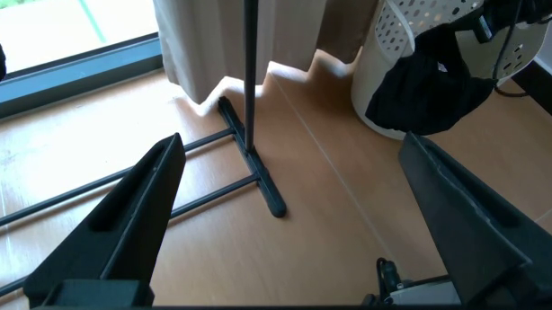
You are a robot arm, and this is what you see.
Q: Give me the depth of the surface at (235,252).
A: approximately 28.2 in
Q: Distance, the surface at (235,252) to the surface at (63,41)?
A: approximately 29.5 in
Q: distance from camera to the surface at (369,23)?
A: approximately 34.6 in
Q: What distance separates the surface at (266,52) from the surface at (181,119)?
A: approximately 12.7 in
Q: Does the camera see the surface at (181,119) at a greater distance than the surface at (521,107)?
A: no
